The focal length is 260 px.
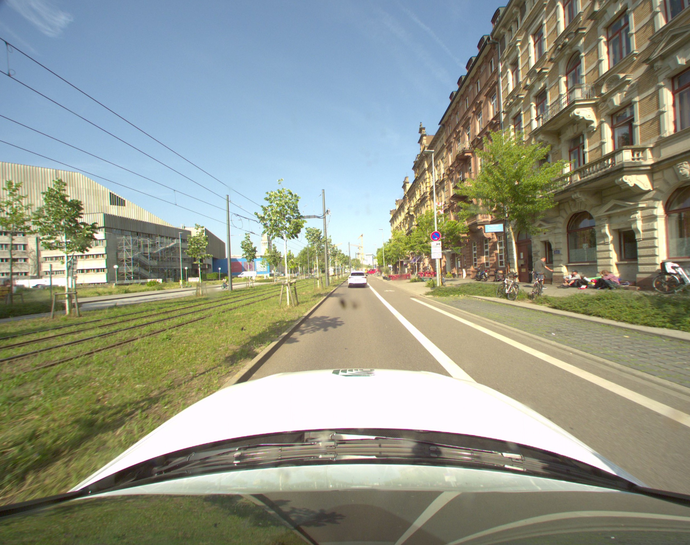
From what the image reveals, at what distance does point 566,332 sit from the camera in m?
5.77

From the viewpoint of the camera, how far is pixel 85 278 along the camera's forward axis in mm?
54709

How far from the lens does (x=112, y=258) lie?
55.8 m

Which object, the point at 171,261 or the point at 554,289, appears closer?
the point at 554,289

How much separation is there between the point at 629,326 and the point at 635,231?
8.11 m

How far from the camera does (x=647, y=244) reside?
33.7 feet

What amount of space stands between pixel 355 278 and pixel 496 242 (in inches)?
480

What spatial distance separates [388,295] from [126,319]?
1269 cm

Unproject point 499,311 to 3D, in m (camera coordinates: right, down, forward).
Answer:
(5.07, 1.36, 8.76)

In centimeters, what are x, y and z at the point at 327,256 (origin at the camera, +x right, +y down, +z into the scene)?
(-232, -140, 2623)

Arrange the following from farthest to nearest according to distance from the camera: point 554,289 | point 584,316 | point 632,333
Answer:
point 554,289
point 584,316
point 632,333

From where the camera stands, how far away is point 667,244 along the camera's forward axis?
9.90 meters

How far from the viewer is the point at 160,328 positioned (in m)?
7.95

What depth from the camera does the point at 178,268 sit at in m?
73.8

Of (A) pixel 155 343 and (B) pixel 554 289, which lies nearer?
(A) pixel 155 343

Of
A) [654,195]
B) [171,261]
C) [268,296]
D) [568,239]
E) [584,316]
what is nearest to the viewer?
[584,316]

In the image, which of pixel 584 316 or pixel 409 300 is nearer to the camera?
pixel 584 316

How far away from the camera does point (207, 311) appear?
439 inches

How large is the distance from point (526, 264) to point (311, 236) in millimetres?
15911

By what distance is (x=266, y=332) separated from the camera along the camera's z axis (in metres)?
6.25

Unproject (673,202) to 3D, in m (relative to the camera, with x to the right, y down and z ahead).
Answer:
(12.46, -2.59, 9.94)

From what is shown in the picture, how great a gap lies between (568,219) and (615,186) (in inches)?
116

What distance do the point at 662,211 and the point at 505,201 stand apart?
550 centimetres
